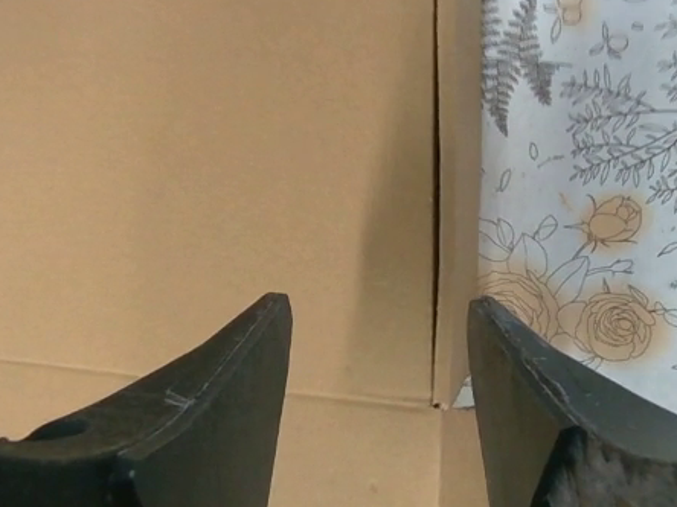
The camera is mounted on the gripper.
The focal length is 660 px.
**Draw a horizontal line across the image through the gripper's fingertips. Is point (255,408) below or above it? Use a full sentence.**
Point (255,408) appears below the gripper's fingertips in the image.

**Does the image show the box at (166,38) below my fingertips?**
No.

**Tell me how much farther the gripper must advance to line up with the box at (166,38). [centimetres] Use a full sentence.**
The box at (166,38) lies ahead of the gripper tips, along the gripper axis, by 11.5 centimetres.

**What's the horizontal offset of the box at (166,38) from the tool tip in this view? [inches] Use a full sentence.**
The lateral move that lines the hand up with the box at (166,38) is 2.9 inches to the left.

